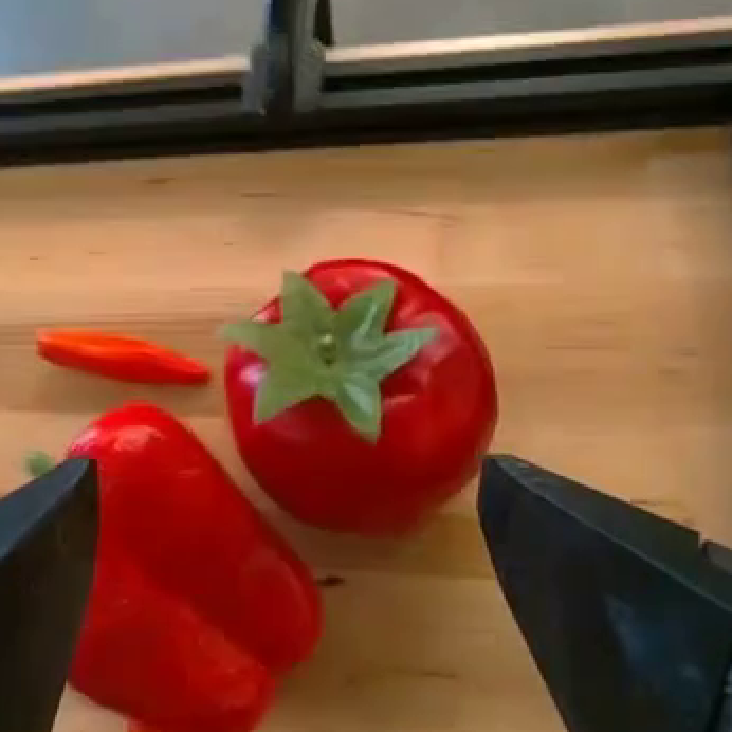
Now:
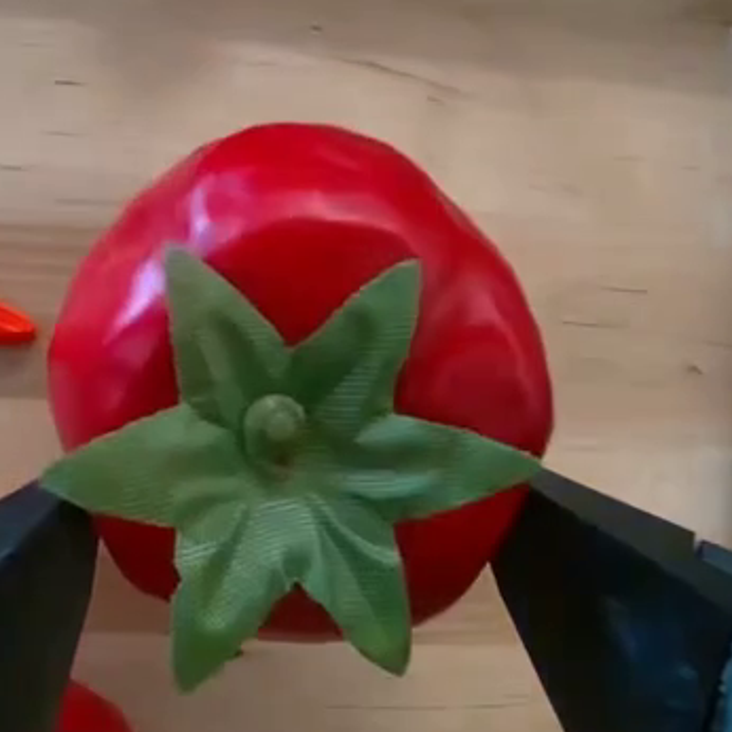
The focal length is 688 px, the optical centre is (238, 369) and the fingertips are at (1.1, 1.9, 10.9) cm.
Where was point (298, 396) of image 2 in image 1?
[337, 334]
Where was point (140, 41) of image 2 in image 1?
[267, 218]
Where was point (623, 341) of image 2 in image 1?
[603, 356]
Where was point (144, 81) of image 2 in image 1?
[271, 238]
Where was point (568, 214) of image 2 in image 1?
[546, 279]
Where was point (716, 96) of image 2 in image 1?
[644, 197]
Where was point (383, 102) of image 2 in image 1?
[408, 229]
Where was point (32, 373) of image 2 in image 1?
[210, 401]
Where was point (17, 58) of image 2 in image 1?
[202, 235]
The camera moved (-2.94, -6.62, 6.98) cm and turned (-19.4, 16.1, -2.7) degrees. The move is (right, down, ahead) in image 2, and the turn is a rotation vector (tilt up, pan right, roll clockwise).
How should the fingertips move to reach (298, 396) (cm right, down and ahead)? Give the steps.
In image 1: (337, 334)
Lens distortion: small
Without the rotation = (337, 334) rotated by (19.4, -16.1, 2.7) degrees = (148, 86)
Disparity in y = 86 - 396 = -310 px
Pixels from centre = 86 - 369 = -283 px
Depth = (focal length * move down - pixels from centre * move ahead) / disparity = (688 * (-6.62) - (-283) * 6.98) / (-310) = (-4554.56 - (-1975.34)) / (-310) = -2579.22 / (-310) = 8.3 cm
Right of the camera = (x - centre x) * depth / focal length = (298 - 238) * 8.3 / 688 = 0.7 cm
Down from the camera = (y - centre y) * depth / focal length = (396 - 369) * 8.3 / 688 = 0.3 cm
Offset = (right, down, depth) - fingertips = (0.7, 0.3, 8.3) - (1.1, 1.9, 10.9) = (-0.4, -1.6, -2.6) cm
If I closed now, would that point be between the fingertips? no
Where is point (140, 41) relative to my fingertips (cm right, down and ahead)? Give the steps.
In image 1: (267, 218)
Lens distortion: small
Without the rotation = (267, 218) rotated by (19.4, -16.1, 2.7) degrees = (73, -71)
Disparity in y = -71 - 41 = -112 px
Pixels from centre = -71 - 369 = -440 px
Depth = (focal length * move down - pixels from centre * move ahead) / disparity = (688 * (-6.62) - (-440) * 6.98) / (-112) = (-4554.56 - (-3071.2)) / (-112) = -1483.36 / (-112) = 13.2 cm
Right of the camera = (x - centre x) * depth / focal length = (140 - 238) * 13.2 / 688 = -1.9 cm
Down from the camera = (y - centre y) * depth / focal length = (41 - 369) * 13.2 / 688 = -6.3 cm
Offset = (right, down, depth) - fingertips = (-1.9, -6.3, 13.2) - (1.1, 1.9, 10.9) = (-3.0, -8.2, 2.3) cm
If I closed now, would that point be between the fingertips? no
